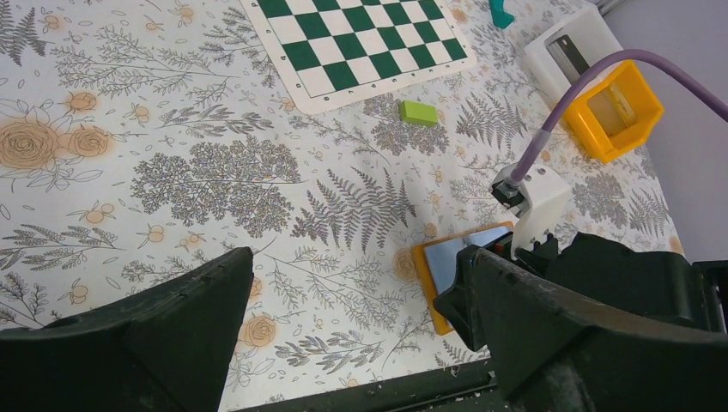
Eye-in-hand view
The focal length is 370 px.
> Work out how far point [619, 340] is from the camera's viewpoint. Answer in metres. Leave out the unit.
0.064
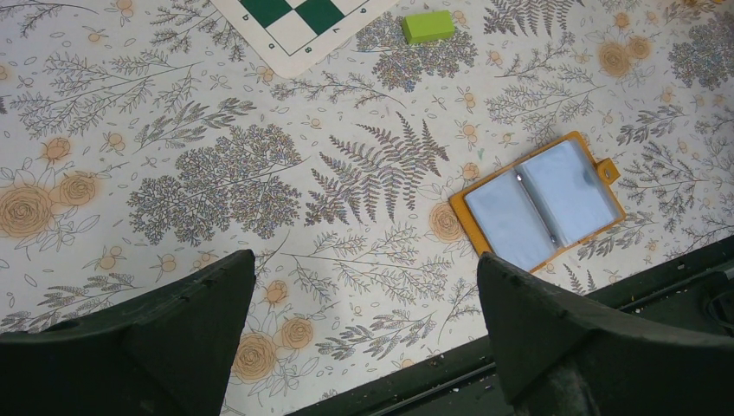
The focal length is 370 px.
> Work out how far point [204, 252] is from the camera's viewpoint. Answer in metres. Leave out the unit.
0.318
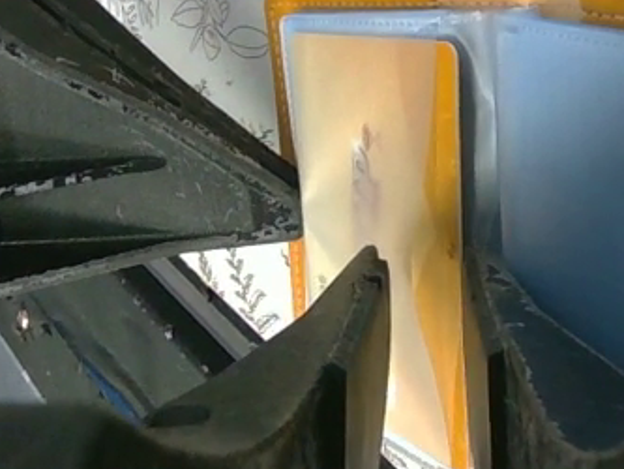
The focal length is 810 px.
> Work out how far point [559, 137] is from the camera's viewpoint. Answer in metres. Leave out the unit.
0.116
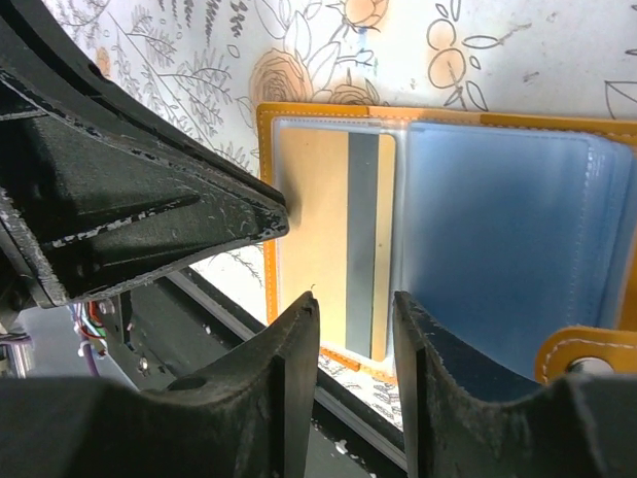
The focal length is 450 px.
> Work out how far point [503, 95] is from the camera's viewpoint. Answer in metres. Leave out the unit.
0.122
